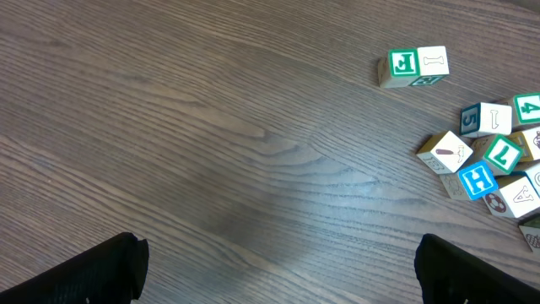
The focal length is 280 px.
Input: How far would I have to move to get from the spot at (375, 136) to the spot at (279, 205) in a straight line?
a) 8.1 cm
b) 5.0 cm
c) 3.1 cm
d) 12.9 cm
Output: d
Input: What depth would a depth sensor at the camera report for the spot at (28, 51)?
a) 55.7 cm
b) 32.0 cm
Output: b
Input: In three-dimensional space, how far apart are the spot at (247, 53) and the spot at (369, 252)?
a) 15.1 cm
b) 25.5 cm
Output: b
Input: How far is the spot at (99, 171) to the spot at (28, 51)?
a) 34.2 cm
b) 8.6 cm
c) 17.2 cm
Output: c
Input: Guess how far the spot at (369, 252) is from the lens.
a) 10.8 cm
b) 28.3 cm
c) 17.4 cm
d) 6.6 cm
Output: b
